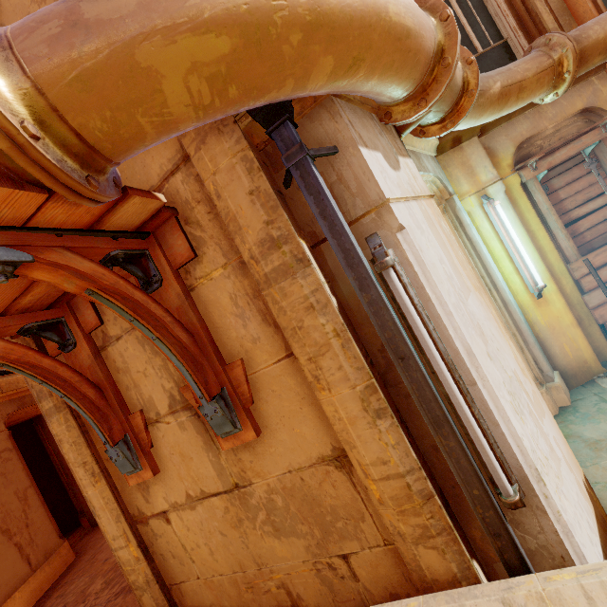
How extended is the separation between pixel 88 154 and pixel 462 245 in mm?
4217

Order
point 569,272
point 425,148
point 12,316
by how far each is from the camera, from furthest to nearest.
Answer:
point 569,272 > point 425,148 > point 12,316

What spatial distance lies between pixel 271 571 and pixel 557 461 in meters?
2.16

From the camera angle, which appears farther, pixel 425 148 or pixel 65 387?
pixel 425 148

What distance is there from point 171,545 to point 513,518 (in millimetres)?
2541

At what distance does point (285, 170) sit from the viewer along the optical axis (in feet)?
6.49

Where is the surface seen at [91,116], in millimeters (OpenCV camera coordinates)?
(-788, -697, 1129)

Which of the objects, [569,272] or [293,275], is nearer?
[293,275]

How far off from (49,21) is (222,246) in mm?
1121

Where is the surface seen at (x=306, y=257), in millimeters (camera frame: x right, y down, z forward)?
(18, -252, 1660)

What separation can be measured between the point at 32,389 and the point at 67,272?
182 centimetres

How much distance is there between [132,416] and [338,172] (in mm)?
2343

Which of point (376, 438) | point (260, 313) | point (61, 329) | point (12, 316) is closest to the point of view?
point (376, 438)

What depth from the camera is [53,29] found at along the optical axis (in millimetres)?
1020

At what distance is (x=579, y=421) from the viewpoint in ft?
12.3

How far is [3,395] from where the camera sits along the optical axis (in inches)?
313

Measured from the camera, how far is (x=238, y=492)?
7.13 feet

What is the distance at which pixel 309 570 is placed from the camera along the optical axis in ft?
6.79

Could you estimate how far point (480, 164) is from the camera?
174 inches

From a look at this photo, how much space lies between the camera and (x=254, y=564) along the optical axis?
2225mm

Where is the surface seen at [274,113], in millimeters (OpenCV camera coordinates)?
(-155, -1019, 1626)

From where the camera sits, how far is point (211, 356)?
6.52ft

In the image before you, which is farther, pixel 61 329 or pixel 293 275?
pixel 61 329
